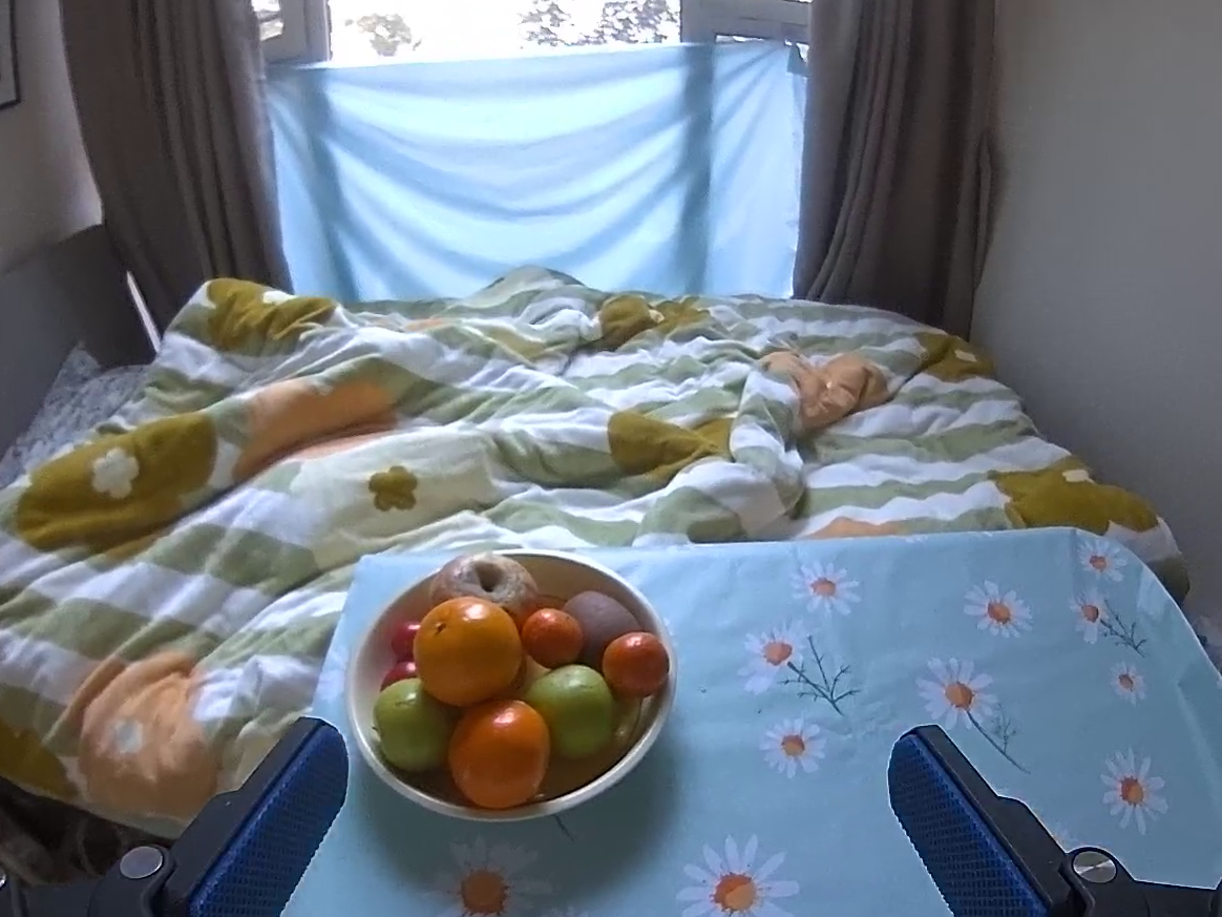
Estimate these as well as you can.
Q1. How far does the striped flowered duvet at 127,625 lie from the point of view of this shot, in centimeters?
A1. 63 centimeters or so.

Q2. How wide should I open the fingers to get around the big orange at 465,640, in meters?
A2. About 0.06 meters, judging by the image.

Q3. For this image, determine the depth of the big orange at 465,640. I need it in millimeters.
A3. The depth is 316 millimeters.

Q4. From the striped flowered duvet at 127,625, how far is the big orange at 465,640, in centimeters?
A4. About 63 centimeters apart.

